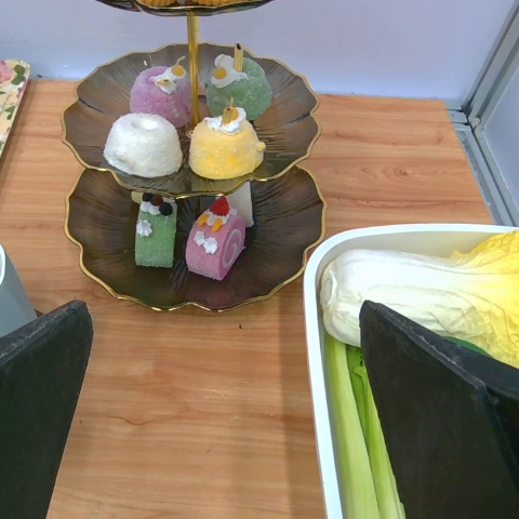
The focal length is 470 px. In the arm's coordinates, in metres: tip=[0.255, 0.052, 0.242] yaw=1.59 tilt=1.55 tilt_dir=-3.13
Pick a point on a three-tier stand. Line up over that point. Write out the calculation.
Three-tier stand: pixel (285, 233)
Where the gripper would land: (209, 485)
Offset right in the image ≈ 0.068 m
Offset up in the image ≈ 0.223 m
Image right, in the arm's axes = (cos(yaw), sin(yaw)) = (cos(1.59), sin(1.59)) = (-0.019, 1.000)
Image up, in the arm's axes = (-sin(yaw), cos(yaw)) = (-1.000, -0.019)
Move = offset right × image right + offset up × image up = 0.068 × (-0.019, 1.000) + 0.223 × (-1.000, -0.019) = (-0.224, 0.064) m
New position = tip + move = (0.255, 0.052) + (-0.224, 0.064) = (0.031, 0.116) m
Distance to move = √((-0.224)² + 0.064²) = 0.233 m
Lined up before the move (within 0.02 m)? 0.233 ≥ 0.02, so no
